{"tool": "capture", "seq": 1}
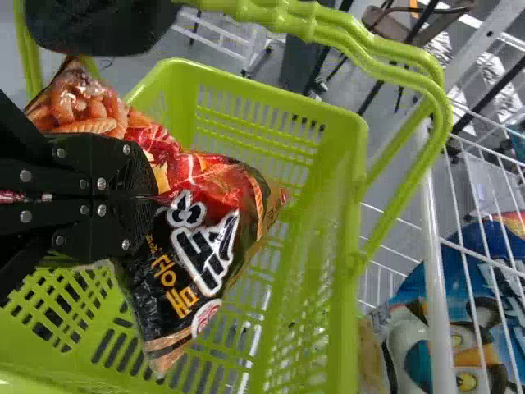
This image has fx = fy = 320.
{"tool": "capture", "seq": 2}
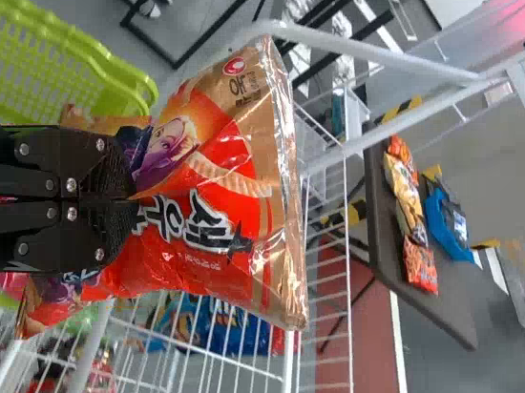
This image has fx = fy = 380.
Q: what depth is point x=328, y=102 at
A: 317.9 cm
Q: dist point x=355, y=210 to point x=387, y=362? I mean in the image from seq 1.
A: 23.7 cm
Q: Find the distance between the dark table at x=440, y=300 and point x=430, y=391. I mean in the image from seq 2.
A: 160.5 cm
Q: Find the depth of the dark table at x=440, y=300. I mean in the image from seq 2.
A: 139.6 cm
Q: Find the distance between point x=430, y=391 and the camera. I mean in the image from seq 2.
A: 257.7 cm
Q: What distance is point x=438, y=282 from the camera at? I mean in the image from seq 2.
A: 144.7 cm
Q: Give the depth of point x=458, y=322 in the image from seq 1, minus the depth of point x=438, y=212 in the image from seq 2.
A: -123.3 cm
